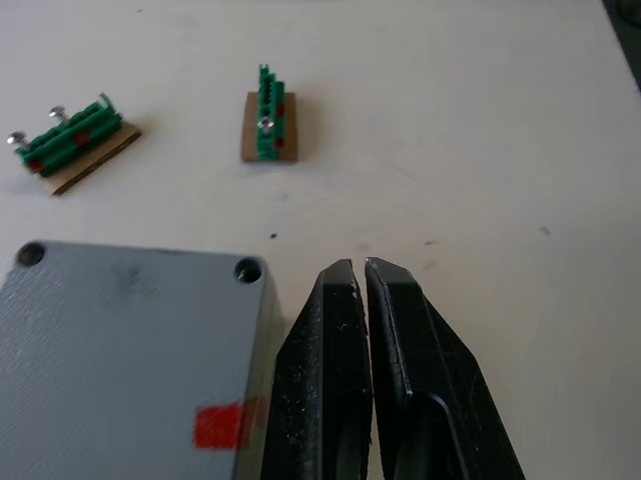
What's the distance to the surface at (95, 195) from the camera position?
18.6 cm

depth of the surface at (153, 133)
20.2 cm

Camera-to-surface at (170, 140) range?
20.0 cm

Q: distance between the surface at (280, 123) and the surface at (314, 161)?
2.4 cm

What's the depth to the surface at (235, 365)?
9.6 cm

